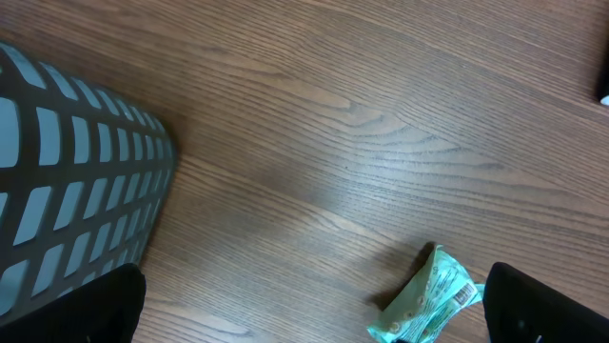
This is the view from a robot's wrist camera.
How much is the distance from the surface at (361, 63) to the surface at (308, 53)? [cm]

5.8 centimetres

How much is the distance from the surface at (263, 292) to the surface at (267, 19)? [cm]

30.5 centimetres

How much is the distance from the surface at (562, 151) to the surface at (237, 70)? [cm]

37.5 centimetres

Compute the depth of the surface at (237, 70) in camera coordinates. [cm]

33.8 centimetres

